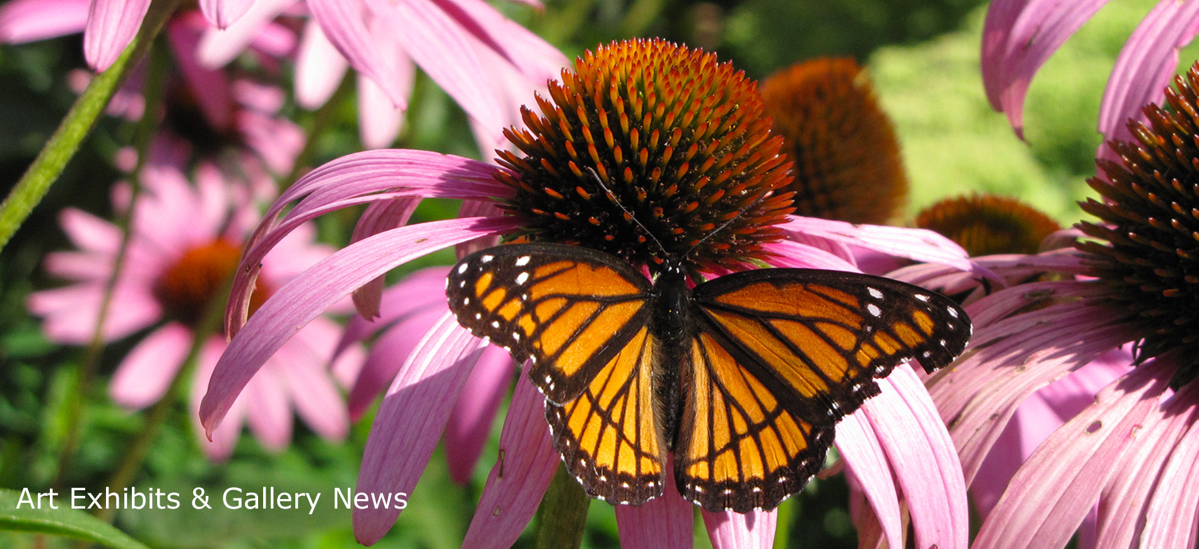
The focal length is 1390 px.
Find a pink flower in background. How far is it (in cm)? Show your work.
Location: (181, 298)
Edges: (69, 209), (347, 426)
Apparent size = sqrt((347 - 69)^2 + (426 - 209)^2) = 353 px
Physical size ≈ 8.9 cm
Depth = focal length * physical size / apparent size = 1390 * 8.9 / 353 = 35.0 cm
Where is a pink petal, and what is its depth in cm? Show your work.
Location: (325, 295)
Edges: (200, 406), (510, 221)
Apparent size = sqrt((510 - 200)^2 + (406 - 221)^2) = 361 px
Physical size ≈ 4.3 cm
Depth = focal length * physical size / apparent size = 1390 * 4.3 / 361 = 16.6 cm
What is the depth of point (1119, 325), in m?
0.201
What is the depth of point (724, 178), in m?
0.188
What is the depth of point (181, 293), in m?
0.358
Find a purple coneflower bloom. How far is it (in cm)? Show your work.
Location: (525, 185)
Edges: (250, 245), (963, 263)
Apparent size = sqrt((963 - 250)^2 + (263 - 245)^2) = 713 px
Physical size ≈ 9.6 cm
Depth = focal length * physical size / apparent size = 1390 * 9.6 / 713 = 18.7 cm
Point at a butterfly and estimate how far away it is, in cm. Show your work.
Location: (698, 366)
Edges: (460, 322), (953, 358)
Apparent size = sqrt((953 - 460)^2 + (358 - 322)^2) = 494 px
Physical size ≈ 6.0 cm
Depth = focal length * physical size / apparent size = 1390 * 6.0 / 494 = 16.9 cm
